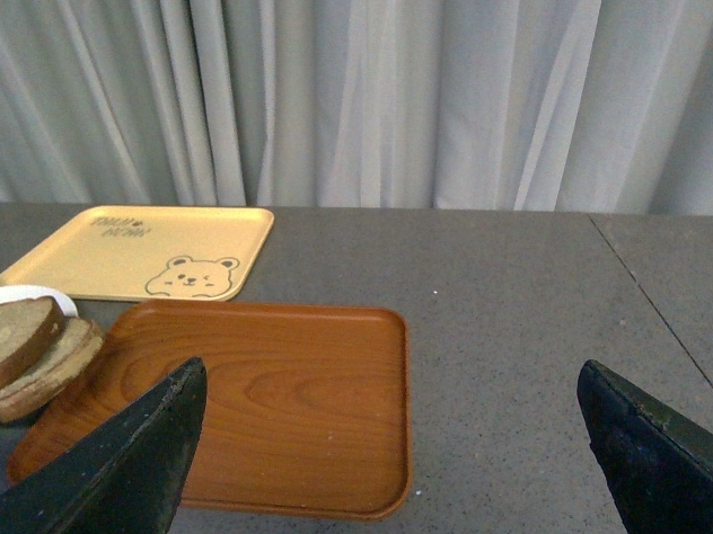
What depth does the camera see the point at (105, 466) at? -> 6.6 cm
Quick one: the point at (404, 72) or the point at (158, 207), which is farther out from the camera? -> the point at (158, 207)
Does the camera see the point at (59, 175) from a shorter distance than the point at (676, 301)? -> no
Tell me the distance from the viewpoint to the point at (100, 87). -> 64.5 cm
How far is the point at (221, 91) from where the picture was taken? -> 62.8 cm
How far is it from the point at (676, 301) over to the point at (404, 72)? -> 44.2 cm
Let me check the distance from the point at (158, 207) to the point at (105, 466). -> 72.8 cm
